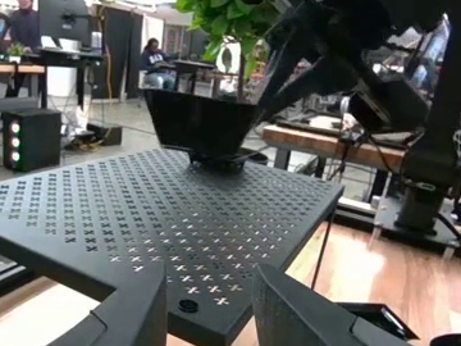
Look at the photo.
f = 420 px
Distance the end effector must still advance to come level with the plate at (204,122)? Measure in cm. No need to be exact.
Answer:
30 cm.
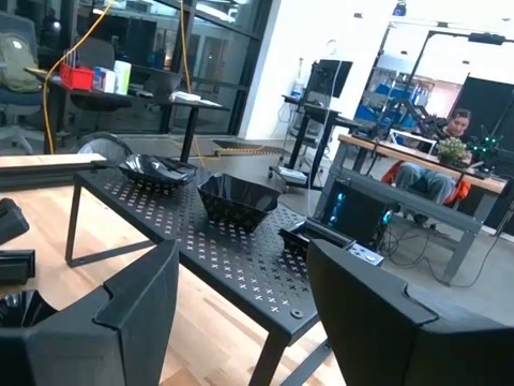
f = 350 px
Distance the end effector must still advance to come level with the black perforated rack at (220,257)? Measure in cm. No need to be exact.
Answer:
18 cm.
